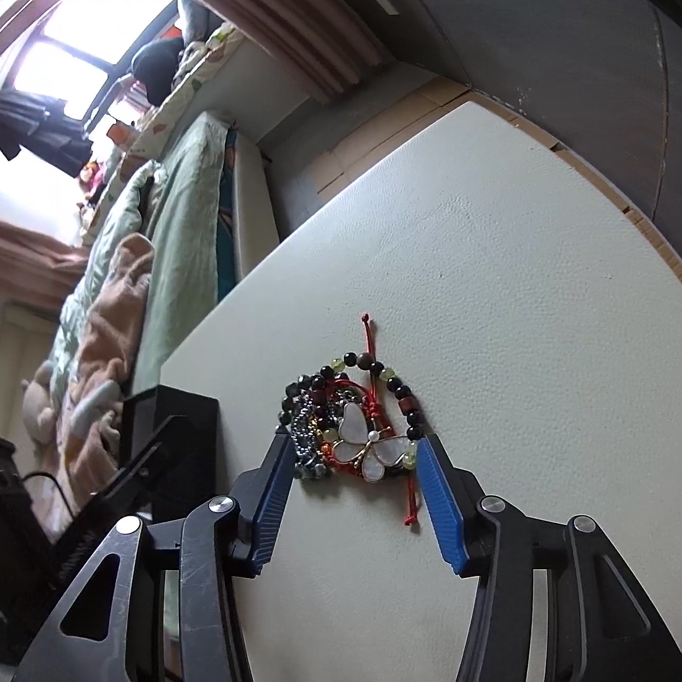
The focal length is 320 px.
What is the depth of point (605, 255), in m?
0.107
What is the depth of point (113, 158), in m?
1.365
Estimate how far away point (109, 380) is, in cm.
39.3
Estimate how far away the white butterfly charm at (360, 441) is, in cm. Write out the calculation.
Physical size ≈ 3.3 cm
Opposite edges: (338, 427), (395, 465)
Size in pixels = sqrt((395 - 338)^2 + (465 - 427)^2) = 69 px
Depth = focal length * physical size / size in pixels = 320 * 3.3 / 69 = 15.3 cm
